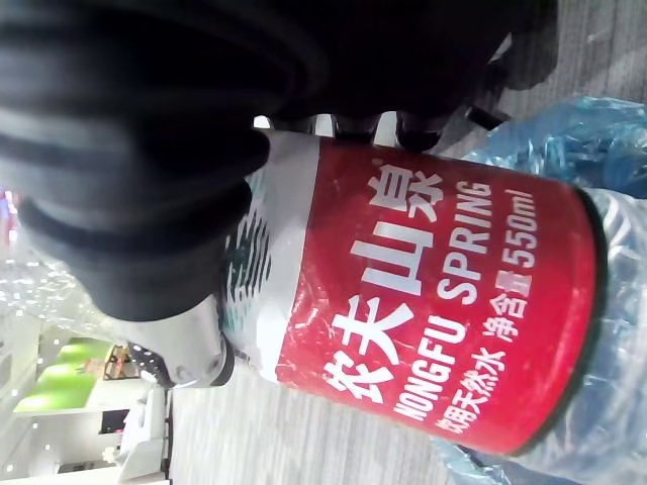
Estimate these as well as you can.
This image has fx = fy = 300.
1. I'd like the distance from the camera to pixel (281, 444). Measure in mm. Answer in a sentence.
In this image, the depth of pixel (281, 444) is roughly 1085 mm.
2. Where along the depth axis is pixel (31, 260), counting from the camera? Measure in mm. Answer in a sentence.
The camera is separated from pixel (31, 260) by 94 mm.
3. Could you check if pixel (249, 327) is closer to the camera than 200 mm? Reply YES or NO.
YES
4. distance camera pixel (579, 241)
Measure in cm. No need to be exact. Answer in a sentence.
Looking through the camera, pixel (579, 241) is about 8 cm away.
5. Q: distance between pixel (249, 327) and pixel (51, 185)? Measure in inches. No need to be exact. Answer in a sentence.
The Euclidean distance from pixel (249, 327) to pixel (51, 185) measures 2 in.
